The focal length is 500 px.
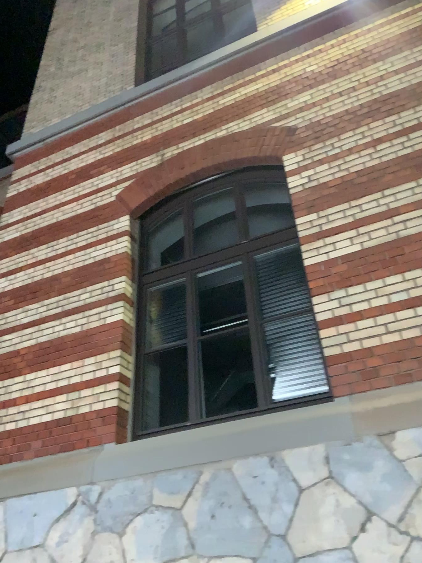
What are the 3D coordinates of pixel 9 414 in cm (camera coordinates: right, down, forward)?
(-178, 117, 438)

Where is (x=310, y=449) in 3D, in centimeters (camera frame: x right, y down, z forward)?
(61, 103, 307)

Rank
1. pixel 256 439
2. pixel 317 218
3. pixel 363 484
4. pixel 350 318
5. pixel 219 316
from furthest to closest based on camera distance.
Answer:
pixel 219 316, pixel 317 218, pixel 350 318, pixel 256 439, pixel 363 484

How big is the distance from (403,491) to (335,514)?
40cm

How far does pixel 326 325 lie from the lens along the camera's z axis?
140 inches

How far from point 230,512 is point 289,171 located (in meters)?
2.89

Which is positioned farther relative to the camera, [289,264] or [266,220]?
[266,220]

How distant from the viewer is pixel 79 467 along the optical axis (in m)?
3.70

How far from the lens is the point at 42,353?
464 centimetres

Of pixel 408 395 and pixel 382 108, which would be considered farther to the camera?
pixel 382 108

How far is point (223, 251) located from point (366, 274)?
148 centimetres

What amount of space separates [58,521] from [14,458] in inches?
33.4

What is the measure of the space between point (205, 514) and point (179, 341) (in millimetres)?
1594

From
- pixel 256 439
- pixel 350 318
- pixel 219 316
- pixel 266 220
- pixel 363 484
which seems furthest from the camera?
pixel 266 220

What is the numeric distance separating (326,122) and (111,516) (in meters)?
3.75

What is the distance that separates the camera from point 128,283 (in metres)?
4.69

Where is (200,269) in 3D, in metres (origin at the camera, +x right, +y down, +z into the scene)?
(-0.10, -0.11, 4.69)

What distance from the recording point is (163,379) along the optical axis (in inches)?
179

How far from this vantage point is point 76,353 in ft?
14.5

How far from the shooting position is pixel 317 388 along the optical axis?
3638mm

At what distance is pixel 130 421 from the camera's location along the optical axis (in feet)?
15.1

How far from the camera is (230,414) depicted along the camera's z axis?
386cm

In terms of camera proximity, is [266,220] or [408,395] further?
[266,220]
